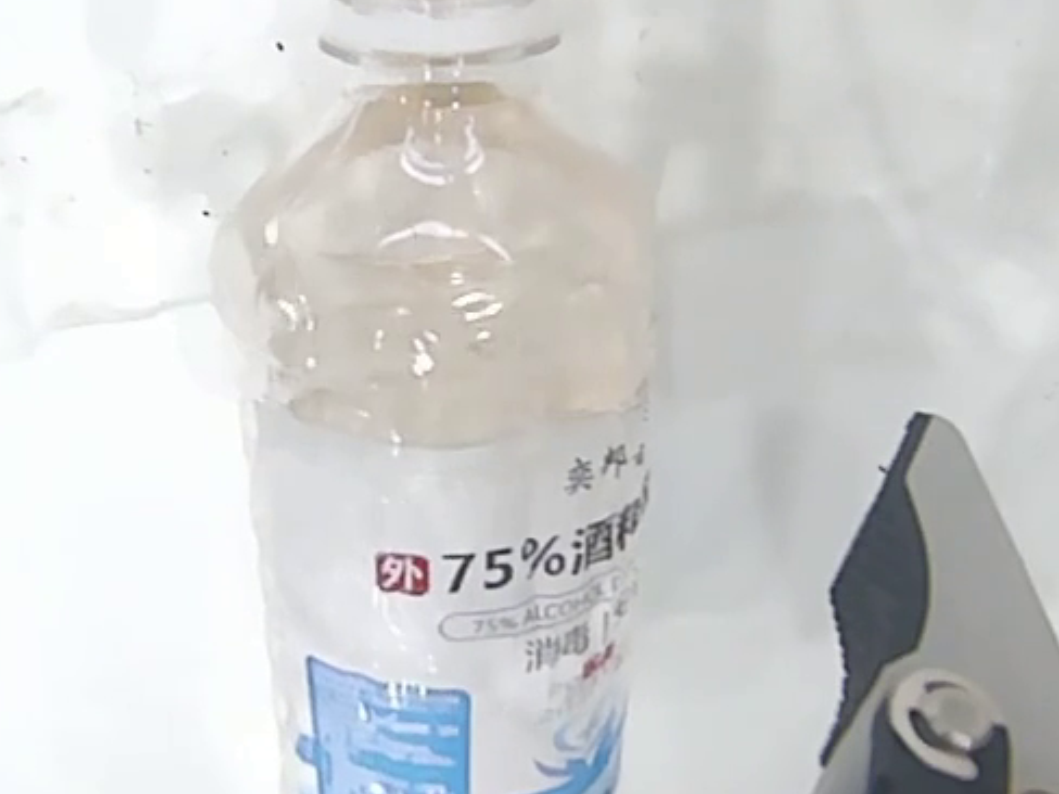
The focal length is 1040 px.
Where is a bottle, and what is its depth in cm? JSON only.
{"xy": [430, 289], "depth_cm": 13.2}
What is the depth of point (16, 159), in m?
0.18
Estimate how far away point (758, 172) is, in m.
0.18
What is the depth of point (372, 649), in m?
0.15
